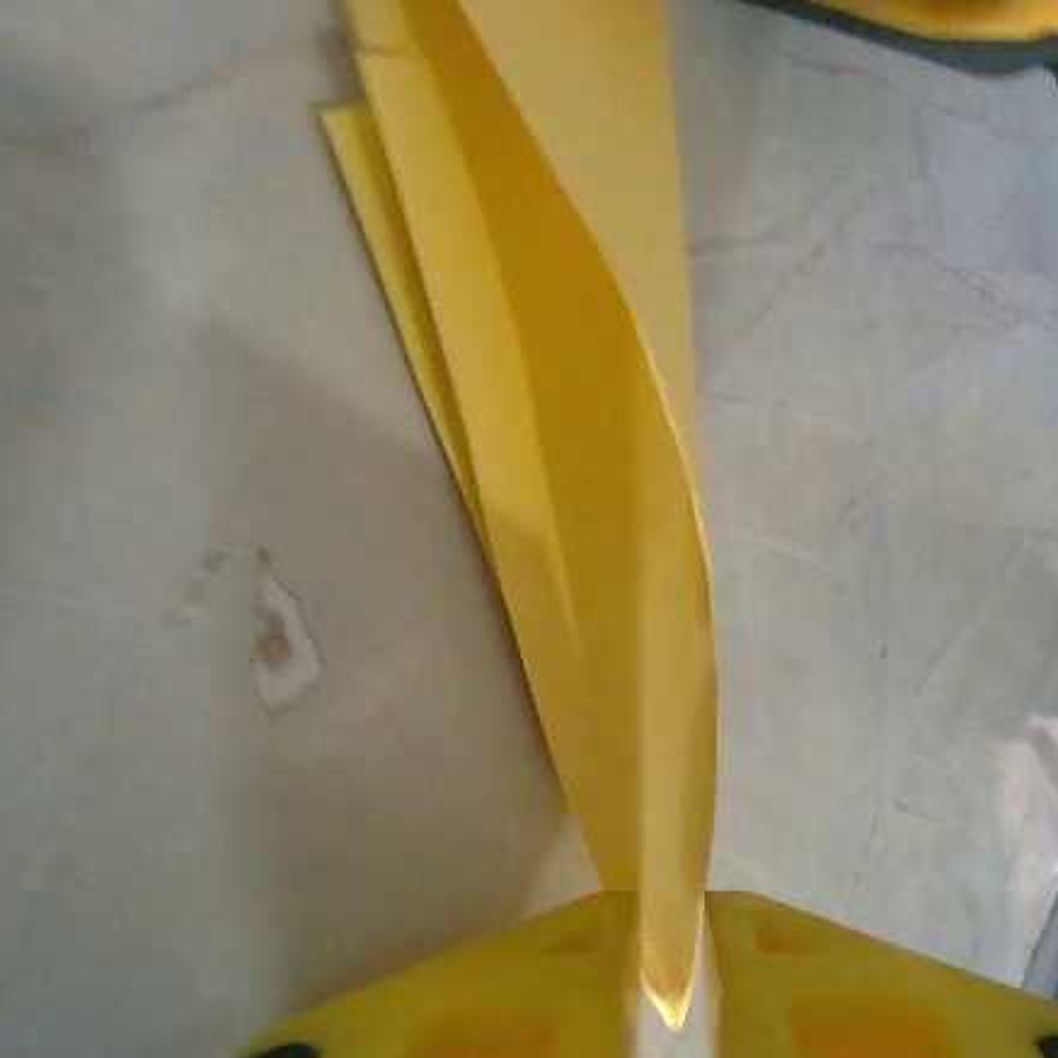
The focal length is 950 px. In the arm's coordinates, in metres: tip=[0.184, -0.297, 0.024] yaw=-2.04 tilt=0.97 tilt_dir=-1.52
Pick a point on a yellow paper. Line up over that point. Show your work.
Yellow paper: at (521, 115)
Spot straight below the gripper: (651, 938)
Offset right in the image ≈ -0.017 m
Offset up in the image ≈ 0.074 m
Image right, in the arm's axes = (cos(yaw), sin(yaw)) = (cos(-2.04), sin(-2.04)) = (-0.452, -0.892)
Image up, in the arm's axes = (-sin(yaw), cos(yaw)) = (0.892, -0.452)
Move = offset right · image right + offset up · image up = -0.017 · (-0.452, -0.892) + 0.074 · (0.892, -0.452) = (0.074, -0.018) m
Target = tip + move = (0.184, -0.297) + (0.074, -0.018) = (0.258, -0.315) m
Length of the move = √(0.074² + (-0.018)²) = 0.076 m
Lined up before the move (within 0.02 m)? 0.076 ≥ 0.02, so no
